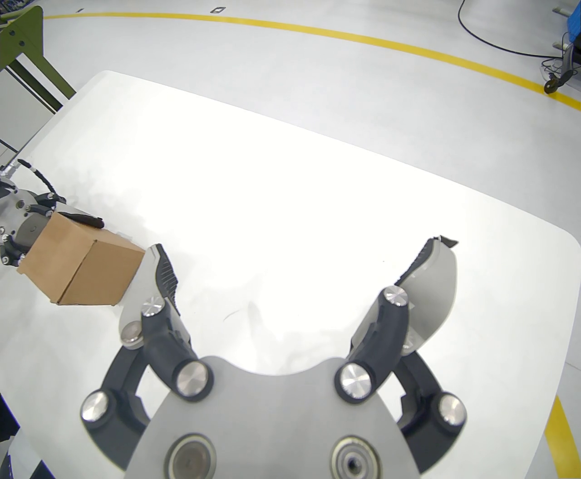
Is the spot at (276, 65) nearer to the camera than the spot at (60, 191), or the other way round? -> spot at (60, 191)
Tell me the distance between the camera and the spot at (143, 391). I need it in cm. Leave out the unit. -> 24.6
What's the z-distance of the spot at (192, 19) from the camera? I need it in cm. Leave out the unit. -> 181.1
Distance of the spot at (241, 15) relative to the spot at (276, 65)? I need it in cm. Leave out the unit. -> 85.7
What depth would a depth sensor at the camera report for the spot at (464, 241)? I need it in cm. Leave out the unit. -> 25.7
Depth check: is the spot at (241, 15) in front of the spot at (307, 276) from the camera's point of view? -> no
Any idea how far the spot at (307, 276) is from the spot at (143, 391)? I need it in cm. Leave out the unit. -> 24.0
